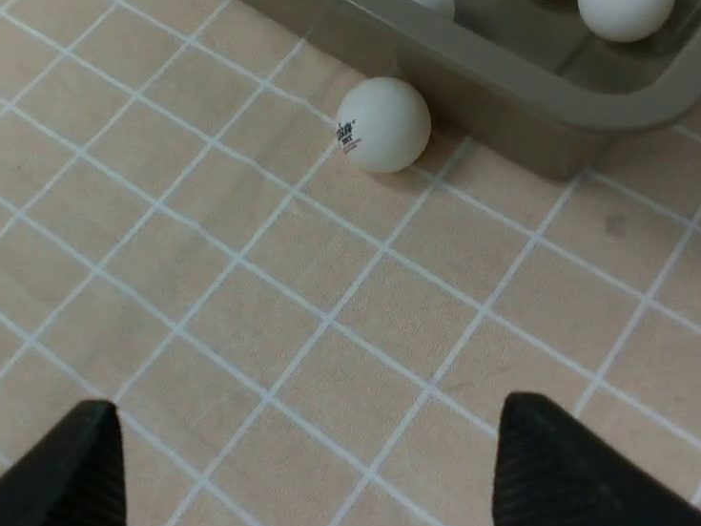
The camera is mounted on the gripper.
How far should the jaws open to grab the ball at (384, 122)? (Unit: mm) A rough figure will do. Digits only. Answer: 39
